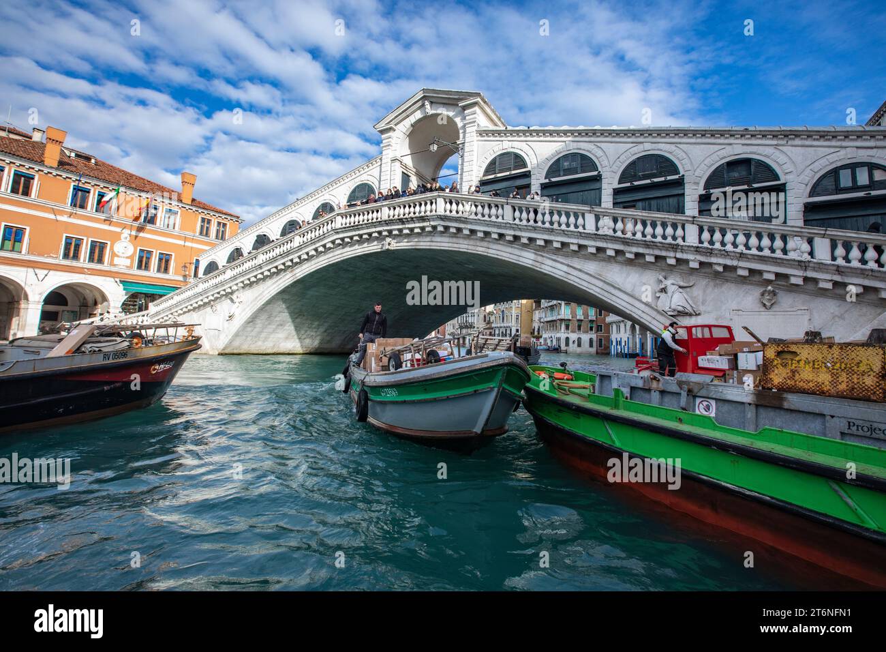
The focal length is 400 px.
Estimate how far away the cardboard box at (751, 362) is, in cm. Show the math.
Edge pixels: (737, 360), (762, 360)
Physical size ≈ 36.3 cm
Apparent size = 762 − 737 = 25 px
Distance = focal length × physical size ÷ apparent size = 400 × 36.3 ÷ 25 = 580.8 cm
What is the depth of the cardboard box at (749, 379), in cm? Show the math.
Edge pixels: (734, 379), (760, 379)
Physical size ≈ 33.4 cm
Apparent size = 760 − 734 = 26 px
Distance = focal length × physical size ÷ apparent size = 400 × 33.4 ÷ 26 = 513.8 cm
